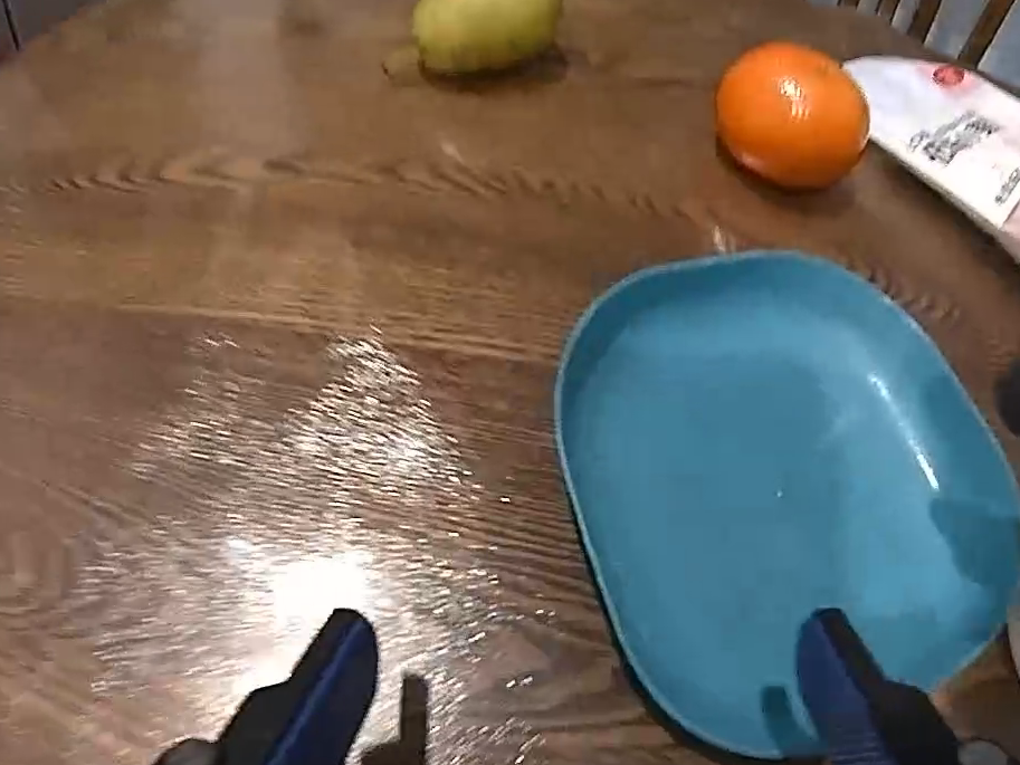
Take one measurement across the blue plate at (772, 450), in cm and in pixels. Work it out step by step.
Physical span ≈ 11.0 cm
Edges: (652, 269), (855, 627)
Apparent span = √((855 - 652)² + (627 - 269)²) = 412 px
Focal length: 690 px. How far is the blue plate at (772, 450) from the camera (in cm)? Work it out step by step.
Depth = focal length · physical span / apparent span = 690 · 11.0 / 412 = 18.4 cm
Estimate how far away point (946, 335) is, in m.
0.235
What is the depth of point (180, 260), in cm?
18.5
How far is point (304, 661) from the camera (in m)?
0.094
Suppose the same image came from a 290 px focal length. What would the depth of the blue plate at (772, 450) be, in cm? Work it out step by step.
Depth = focal length · physical span / apparent span = 290 · 11.0 / 412 = 7.7 cm
